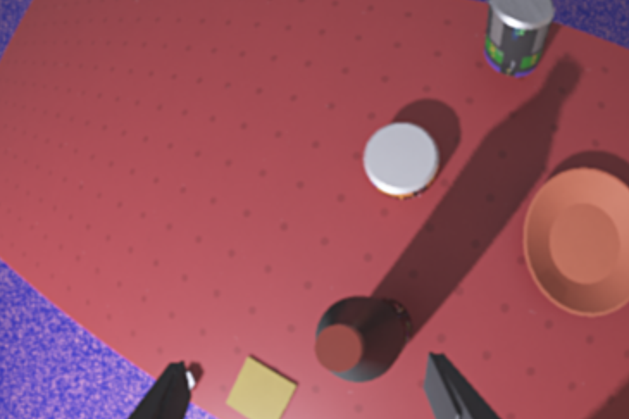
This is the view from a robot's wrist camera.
How far to the side of the end effector does the tile at (x=261, y=393) lie? -> It's 0.050 meters to the left.
What left-right shift would put the TCP in line with the can at (x=517, y=26)? -> 0.224 meters to the right.
Relative to the gripper's current aim, how far over and up or down is the can at (x=402, y=161)? -> Shift 0.112 meters to the right and 0.028 meters up.
As seen by the hand camera, should the hand move up or down to line up on the tile at (x=261, y=393)? -> In the picture, down.
Am I, at my fingertips, closer than 0.2 meters to the plate at (x=588, y=242)? -> nope
In the eye-in-hand camera, how far vertically is the can at (x=517, y=26) from the gripper's approach line? -> Just 0.185 meters up.
